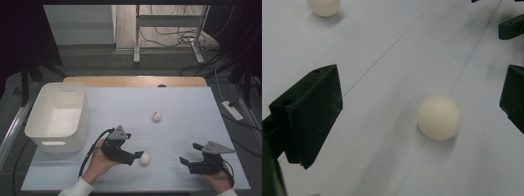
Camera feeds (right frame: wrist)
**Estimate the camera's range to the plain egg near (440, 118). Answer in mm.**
~158 mm.

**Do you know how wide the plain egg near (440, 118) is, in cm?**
~3.9 cm.

